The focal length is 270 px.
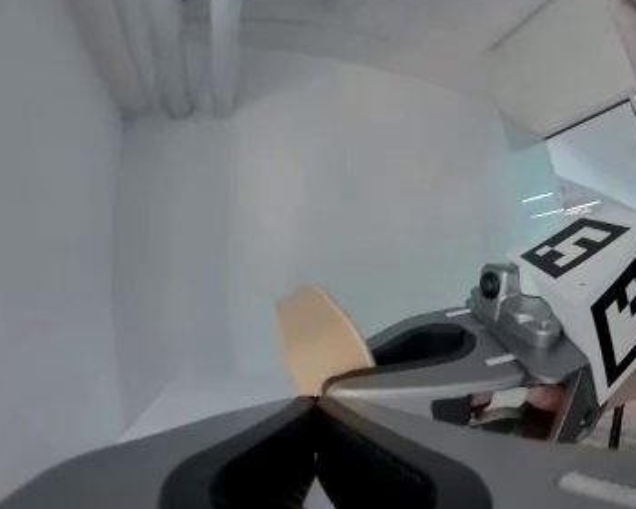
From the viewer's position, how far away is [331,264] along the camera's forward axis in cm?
122.1

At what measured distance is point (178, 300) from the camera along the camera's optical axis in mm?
1053

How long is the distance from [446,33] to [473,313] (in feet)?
6.726

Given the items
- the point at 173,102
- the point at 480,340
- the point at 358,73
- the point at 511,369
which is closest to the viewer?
the point at 511,369

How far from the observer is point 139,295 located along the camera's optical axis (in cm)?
101.1

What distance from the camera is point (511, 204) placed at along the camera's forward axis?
154.1 centimetres

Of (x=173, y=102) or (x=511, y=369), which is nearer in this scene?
(x=511, y=369)

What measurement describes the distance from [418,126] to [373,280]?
2.885ft

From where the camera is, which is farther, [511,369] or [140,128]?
[140,128]

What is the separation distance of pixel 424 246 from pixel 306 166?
70.6 centimetres

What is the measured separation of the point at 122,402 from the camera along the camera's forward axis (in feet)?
3.066

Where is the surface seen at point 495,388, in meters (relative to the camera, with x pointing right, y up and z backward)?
(0.088, -0.065, -0.114)

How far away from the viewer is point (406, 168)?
1341mm

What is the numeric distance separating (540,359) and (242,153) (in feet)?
4.024

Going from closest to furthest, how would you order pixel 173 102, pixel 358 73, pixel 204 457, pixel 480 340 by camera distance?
pixel 204 457, pixel 480 340, pixel 173 102, pixel 358 73

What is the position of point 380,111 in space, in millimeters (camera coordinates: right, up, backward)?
(327, 743, -1323)

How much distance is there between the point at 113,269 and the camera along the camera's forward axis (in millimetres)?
986

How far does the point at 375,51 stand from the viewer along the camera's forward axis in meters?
1.344

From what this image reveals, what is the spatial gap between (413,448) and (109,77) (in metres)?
1.396

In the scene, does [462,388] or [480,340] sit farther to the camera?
[480,340]

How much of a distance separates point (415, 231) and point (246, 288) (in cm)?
85.8

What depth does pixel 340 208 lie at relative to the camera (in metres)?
1.241

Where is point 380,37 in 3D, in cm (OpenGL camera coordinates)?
(35.8, 123.1, -130.9)
